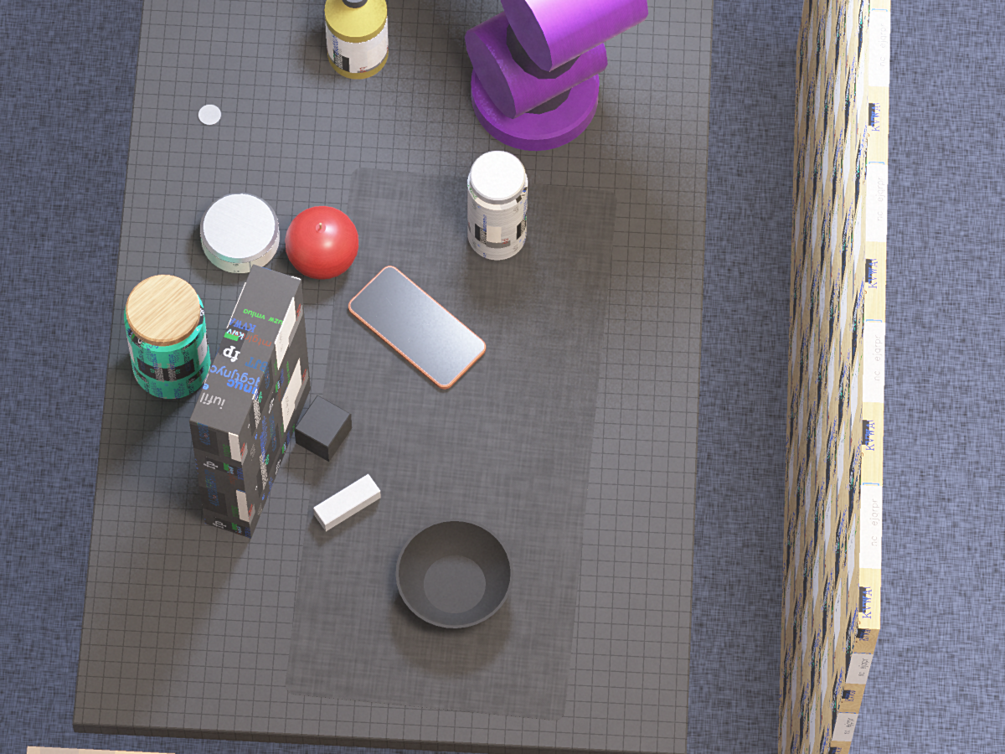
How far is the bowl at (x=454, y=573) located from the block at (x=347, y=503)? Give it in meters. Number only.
0.14
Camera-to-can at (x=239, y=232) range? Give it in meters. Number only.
4.59
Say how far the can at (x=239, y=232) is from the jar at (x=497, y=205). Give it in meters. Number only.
0.30
